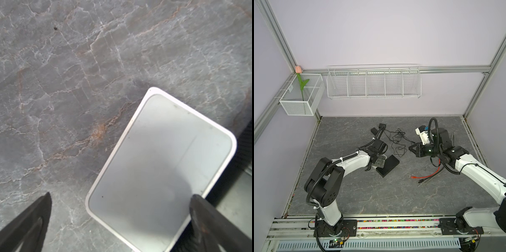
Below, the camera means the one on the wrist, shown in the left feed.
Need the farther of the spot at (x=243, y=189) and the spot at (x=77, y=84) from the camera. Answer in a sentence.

I'd go with the spot at (x=77, y=84).

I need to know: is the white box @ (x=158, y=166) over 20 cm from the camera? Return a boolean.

false

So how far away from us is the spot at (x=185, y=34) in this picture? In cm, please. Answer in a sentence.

The spot at (x=185, y=34) sits about 12.2 cm away.

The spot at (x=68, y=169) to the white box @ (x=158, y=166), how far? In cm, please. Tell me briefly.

8.5 cm or so.

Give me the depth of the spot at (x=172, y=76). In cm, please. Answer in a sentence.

I'd say 12.4 cm.

